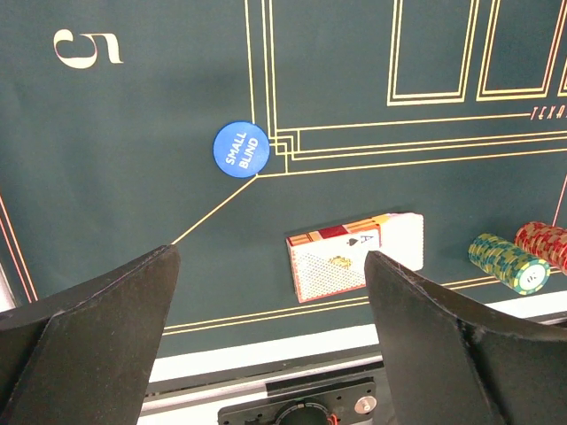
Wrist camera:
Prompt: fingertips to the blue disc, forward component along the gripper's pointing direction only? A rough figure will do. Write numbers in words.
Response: fifteen centimetres

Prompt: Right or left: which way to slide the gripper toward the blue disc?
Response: left

